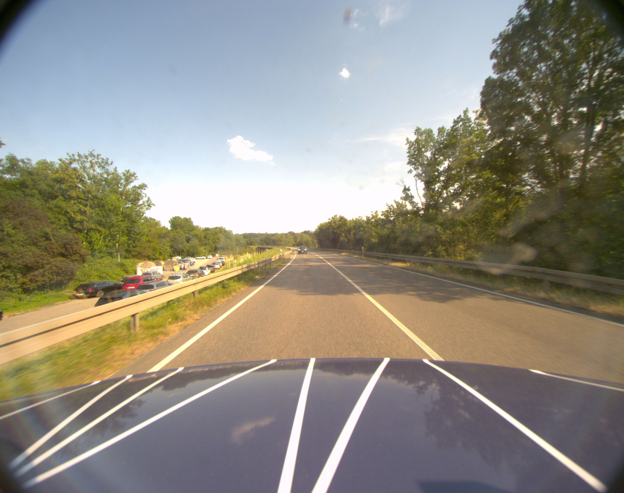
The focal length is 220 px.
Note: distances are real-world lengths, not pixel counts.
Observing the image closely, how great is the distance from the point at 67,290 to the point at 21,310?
6281 millimetres

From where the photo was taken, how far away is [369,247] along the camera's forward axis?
30771mm

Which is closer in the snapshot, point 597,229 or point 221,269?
point 597,229

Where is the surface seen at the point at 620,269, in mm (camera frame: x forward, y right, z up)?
(5655, 7914, -515)

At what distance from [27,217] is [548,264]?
119 ft

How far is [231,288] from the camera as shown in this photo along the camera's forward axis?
28.2 ft

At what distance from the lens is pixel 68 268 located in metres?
20.0

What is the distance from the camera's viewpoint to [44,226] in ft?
65.2

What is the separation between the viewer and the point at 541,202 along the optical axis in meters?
8.18

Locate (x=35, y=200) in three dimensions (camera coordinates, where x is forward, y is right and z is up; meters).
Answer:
(23.36, -29.56, 5.14)

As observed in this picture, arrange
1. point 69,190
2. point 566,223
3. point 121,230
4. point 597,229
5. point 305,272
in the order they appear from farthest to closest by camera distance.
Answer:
point 121,230, point 69,190, point 305,272, point 566,223, point 597,229

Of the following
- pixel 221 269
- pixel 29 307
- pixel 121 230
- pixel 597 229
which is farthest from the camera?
pixel 221 269

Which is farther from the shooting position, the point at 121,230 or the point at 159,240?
the point at 159,240

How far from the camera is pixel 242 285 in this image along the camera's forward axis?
9.38 m

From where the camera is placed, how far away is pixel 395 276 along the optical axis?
36.2 ft

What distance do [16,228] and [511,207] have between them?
36343 millimetres

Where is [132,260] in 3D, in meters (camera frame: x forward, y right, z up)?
(40.30, -33.23, -2.17)

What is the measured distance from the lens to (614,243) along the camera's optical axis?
20.4 ft

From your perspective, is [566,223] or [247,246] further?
[247,246]

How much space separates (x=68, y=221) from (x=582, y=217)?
1956 inches

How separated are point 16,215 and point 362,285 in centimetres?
3054

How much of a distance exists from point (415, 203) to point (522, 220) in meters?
10.7

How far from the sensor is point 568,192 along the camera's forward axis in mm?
7179
